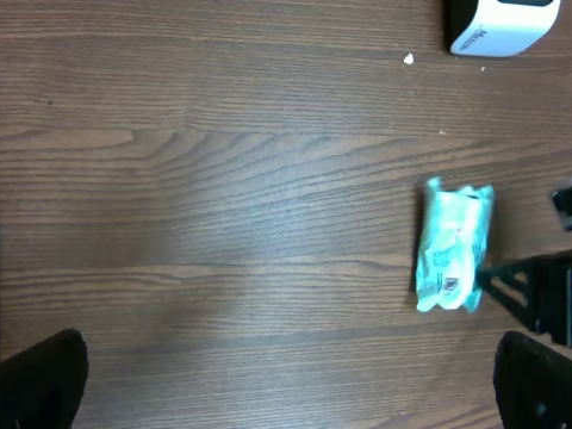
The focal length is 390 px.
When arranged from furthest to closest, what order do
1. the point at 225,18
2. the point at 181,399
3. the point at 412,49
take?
the point at 412,49
the point at 225,18
the point at 181,399

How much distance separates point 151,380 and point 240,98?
0.272 metres

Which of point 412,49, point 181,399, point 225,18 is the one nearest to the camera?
point 181,399

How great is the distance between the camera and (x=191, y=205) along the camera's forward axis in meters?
0.357

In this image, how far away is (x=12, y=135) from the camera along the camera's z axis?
0.330m

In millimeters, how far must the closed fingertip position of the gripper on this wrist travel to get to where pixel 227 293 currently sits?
273

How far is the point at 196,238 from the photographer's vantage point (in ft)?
1.169

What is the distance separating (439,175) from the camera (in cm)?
40.8

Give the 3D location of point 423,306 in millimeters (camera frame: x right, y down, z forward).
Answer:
(139, 94, 391)

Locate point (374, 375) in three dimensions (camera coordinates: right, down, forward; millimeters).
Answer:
(89, 161, 384)

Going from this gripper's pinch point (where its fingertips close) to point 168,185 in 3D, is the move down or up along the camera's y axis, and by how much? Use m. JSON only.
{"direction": "up", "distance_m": 0.061}

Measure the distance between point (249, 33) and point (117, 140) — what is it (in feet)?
0.529

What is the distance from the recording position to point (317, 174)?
1.252 feet

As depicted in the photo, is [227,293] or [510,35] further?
[510,35]

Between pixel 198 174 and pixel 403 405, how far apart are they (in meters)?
0.306

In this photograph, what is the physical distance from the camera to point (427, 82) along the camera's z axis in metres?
0.410

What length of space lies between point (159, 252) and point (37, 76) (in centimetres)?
18.6

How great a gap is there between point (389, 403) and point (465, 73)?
1.171ft

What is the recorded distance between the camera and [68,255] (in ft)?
1.097

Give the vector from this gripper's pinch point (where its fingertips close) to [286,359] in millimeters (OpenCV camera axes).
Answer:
(2, 104, 273)

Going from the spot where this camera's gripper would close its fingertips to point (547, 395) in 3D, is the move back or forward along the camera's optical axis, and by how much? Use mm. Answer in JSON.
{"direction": "back", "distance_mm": 25}

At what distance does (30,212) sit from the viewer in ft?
1.083

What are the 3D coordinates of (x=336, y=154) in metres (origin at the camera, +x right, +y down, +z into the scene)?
(0.050, -0.060, 0.386)

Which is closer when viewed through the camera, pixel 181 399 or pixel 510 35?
pixel 181 399

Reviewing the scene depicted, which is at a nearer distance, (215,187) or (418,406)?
(215,187)

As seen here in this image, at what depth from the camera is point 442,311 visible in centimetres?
40.1

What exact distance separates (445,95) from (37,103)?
1.300 ft
